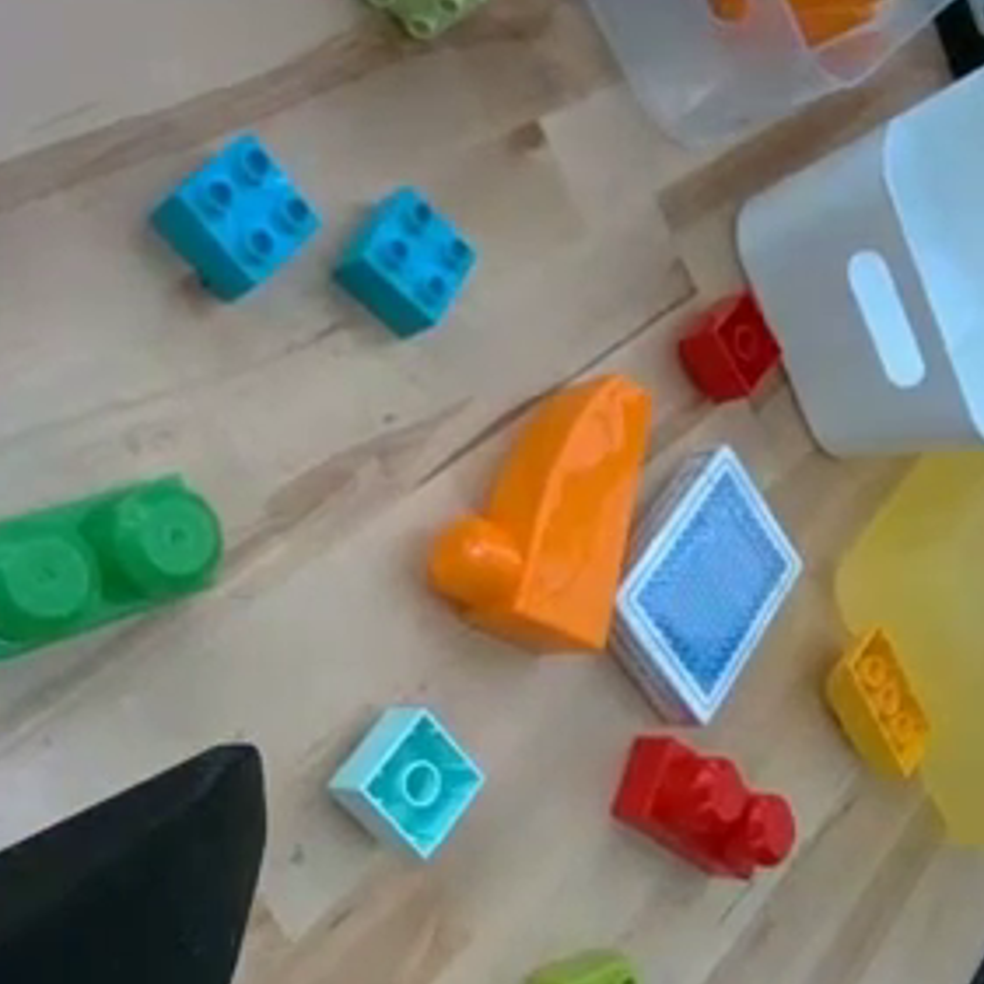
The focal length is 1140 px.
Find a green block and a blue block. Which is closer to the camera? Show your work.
Green block: pixel (43, 576), depth ≈ 25.5 cm
Blue block: pixel (236, 222), depth ≈ 31.1 cm
Depths: 25.5 < 31.1
Closer: green block
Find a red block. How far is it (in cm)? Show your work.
Location: (688, 803)
Endpoints: (629, 765), (787, 856)
Size in the image = √((787 − 629)² + (856 − 765)²) = 182 px
Physical size ≈ 6.7 cm
Depth = focal length × physical size / size in the image = 1140 × 6.7 / 182 = 42.0 cm
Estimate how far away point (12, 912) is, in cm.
7.1
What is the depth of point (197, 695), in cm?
31.3
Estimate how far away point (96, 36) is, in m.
0.309
